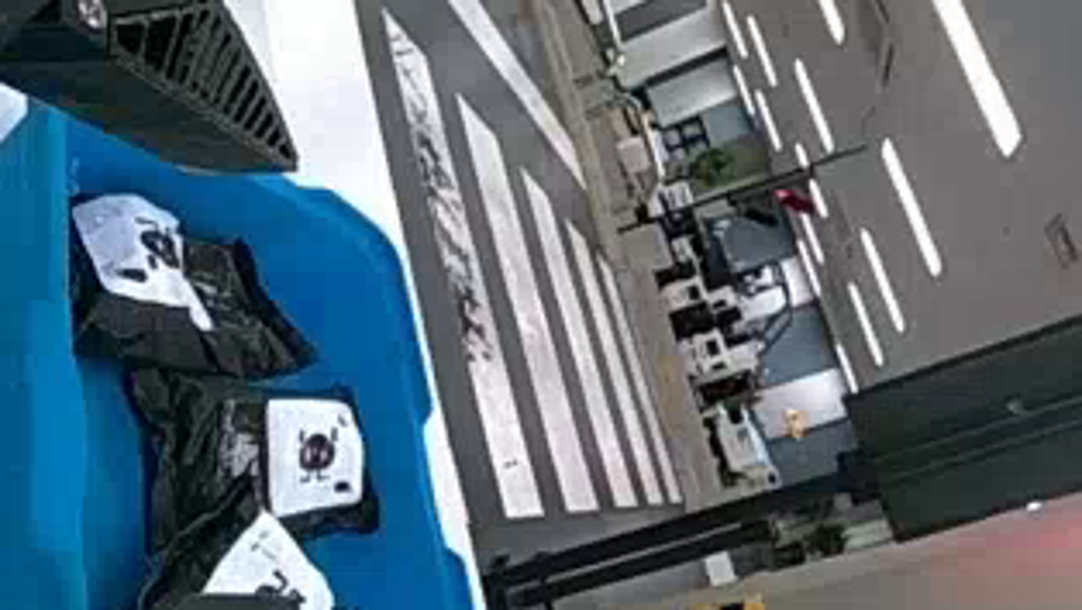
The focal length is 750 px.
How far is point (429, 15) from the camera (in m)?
3.90
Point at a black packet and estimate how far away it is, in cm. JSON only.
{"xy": [256, 446], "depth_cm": 34.9}
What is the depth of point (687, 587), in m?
5.55
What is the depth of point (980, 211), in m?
4.94
